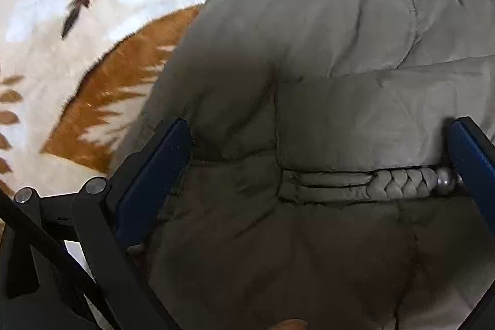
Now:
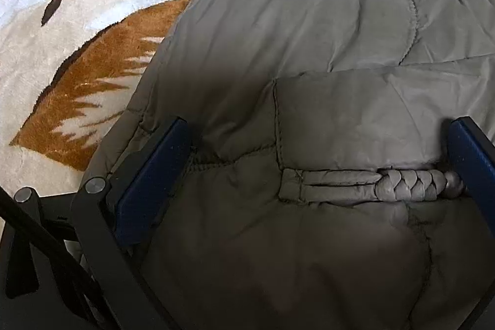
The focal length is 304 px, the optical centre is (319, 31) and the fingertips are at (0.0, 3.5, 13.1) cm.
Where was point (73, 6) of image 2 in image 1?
[91, 17]
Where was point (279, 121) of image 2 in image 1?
[278, 124]
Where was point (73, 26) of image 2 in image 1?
[92, 38]
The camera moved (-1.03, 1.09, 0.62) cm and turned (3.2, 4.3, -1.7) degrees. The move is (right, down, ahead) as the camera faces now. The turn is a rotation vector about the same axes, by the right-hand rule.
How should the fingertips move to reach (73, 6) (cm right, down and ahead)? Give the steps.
In image 1: (91, 17)
Lens distortion: too large to triangulate
Depth ≈ 15.5 cm
Right of the camera ≈ -16.6 cm
Down from the camera ≈ -1.7 cm
From the fingertips = (right, down, depth) − fingertips = (-16.6, -1.7, 15.5) − (0.0, 3.5, 13.1) = (-16.6, -5.2, 2.4) cm
Between the fingers? no
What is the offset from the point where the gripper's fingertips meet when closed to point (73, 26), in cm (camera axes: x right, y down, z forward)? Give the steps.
In image 1: (92, 38)
Lens distortion: large, but it mostly cancels out here
Without the rotation = (92, 38) rotated by (-3.2, -4.3, 1.7) degrees = (53, 48)
Disparity in y = 48 − 26 = 22 px
Pixels from centre = 48 − 31 = 17 px
Depth = (focal length × move down − pixels from centre × move ahead) / disparity = (304 × 1.09 − 17 × 0.62) / 22 = (331.36 − 10.54) / 22 = 320.82 / 22 = 14.6 cm
Right of the camera ≈ -15.6 cm
Down from the camera ≈ -0.3 cm
From the fingertips = (right, down, depth) − fingertips = (-15.6, -0.3, 14.6) − (0.0, 3.5, 13.1) = (-15.6, -3.8, 1.5) cm
Between the fingers? no
